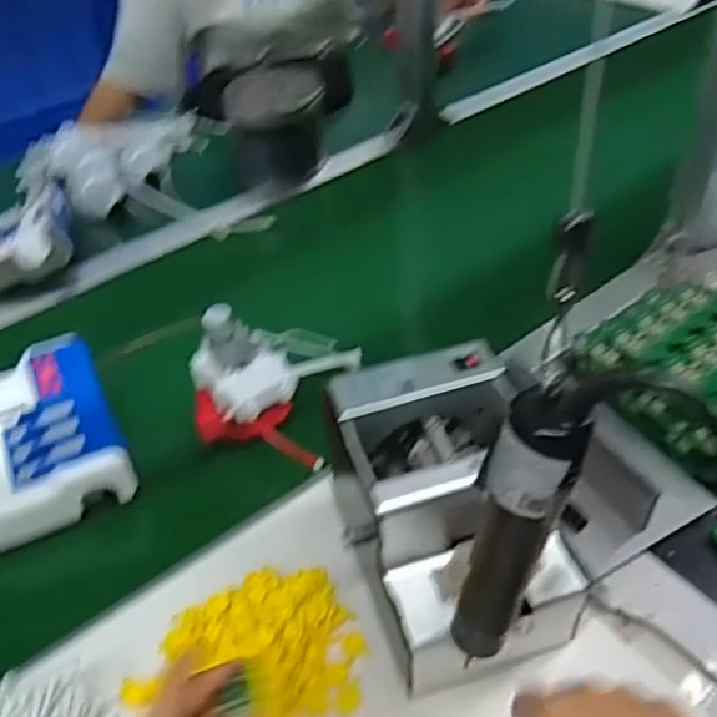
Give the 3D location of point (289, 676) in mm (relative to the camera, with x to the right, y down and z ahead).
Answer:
(-47, 216, 515)

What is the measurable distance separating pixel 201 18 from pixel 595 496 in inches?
44.21

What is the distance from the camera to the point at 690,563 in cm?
60.8

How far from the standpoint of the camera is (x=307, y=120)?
98.2 cm

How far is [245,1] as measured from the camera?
52.36 inches

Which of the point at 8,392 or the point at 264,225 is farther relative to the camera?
the point at 264,225

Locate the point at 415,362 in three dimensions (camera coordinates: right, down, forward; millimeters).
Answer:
(42, 3, 552)

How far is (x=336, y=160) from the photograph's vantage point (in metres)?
1.08

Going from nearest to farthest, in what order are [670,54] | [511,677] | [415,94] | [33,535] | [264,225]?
[511,677] → [33,535] → [264,225] → [415,94] → [670,54]

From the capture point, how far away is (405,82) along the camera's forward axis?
1.09 metres

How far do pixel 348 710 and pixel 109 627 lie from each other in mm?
188

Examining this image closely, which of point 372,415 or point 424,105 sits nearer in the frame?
point 372,415

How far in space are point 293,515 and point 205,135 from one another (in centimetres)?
71.7

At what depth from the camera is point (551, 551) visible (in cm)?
50.9

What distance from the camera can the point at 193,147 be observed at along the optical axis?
1117 mm

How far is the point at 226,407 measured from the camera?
65.7 cm

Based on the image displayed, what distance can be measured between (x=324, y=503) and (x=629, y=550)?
243 millimetres

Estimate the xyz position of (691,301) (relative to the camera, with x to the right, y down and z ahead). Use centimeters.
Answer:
(30.7, -5.3, 70.5)

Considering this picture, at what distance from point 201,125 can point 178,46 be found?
0.959ft

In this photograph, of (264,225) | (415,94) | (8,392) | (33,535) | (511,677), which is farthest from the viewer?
(415,94)

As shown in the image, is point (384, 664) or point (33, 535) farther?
point (33, 535)

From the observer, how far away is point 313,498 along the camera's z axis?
2.078ft

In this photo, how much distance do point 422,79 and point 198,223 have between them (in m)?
0.38
